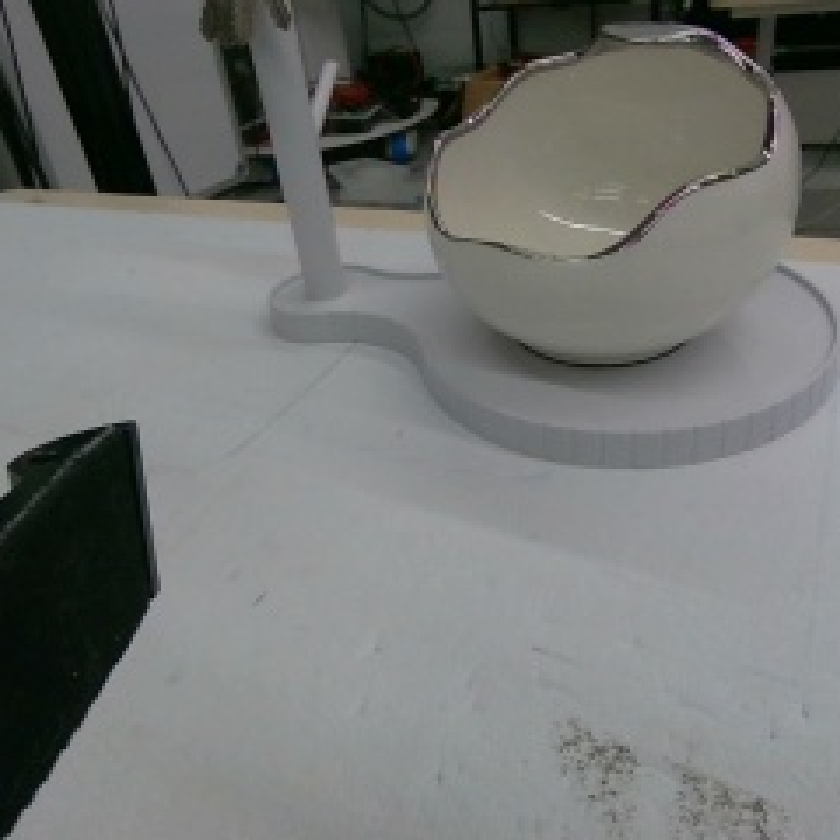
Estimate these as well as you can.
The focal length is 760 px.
Operator: Does the white eggshell-shaped bowl at <614, 190> measure less than 0.2 meters from side to side?
Robot: yep
Operator: How far is the white eggshell-shaped bowl at <614, 190> to the white post at <274, 43>, in m? No need to be exact. Just the number.
Robot: 0.15
